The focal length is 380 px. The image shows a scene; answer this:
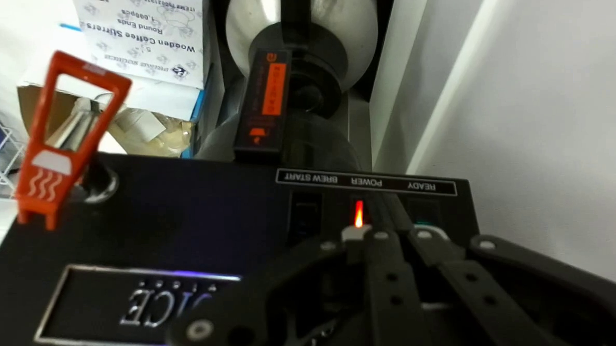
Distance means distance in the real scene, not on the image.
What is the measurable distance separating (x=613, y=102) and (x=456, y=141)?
0.193 metres

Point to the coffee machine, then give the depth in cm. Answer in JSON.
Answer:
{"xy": [182, 212], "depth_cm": 17.5}

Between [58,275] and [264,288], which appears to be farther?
[58,275]

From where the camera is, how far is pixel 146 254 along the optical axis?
16.3 cm

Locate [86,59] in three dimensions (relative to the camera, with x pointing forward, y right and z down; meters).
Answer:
(0.514, -0.296, -0.153)

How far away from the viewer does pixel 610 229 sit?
0.190m

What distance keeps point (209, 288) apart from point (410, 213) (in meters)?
0.097

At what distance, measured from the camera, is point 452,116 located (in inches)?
15.60

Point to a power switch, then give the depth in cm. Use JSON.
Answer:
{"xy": [359, 214], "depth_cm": 16.7}

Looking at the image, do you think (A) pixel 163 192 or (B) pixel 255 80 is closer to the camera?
(A) pixel 163 192

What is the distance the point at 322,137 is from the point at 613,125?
6.36 inches

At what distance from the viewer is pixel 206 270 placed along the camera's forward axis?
0.161 metres

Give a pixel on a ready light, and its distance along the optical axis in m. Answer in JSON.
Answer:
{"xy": [425, 212], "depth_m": 0.182}

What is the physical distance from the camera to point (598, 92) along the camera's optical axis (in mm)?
201

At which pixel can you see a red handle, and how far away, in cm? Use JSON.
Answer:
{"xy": [53, 166], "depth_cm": 13.4}

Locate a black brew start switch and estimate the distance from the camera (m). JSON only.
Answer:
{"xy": [305, 212], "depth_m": 0.179}

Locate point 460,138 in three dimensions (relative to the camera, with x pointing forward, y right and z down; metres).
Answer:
(0.373, 0.149, -0.034)

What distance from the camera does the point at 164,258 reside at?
163 millimetres

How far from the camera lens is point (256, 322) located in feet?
0.291

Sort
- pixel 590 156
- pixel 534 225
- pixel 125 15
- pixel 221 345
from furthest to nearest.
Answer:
pixel 125 15 > pixel 534 225 > pixel 590 156 > pixel 221 345

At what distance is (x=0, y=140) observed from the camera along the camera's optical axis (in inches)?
28.41

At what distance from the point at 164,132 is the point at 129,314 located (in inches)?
22.02
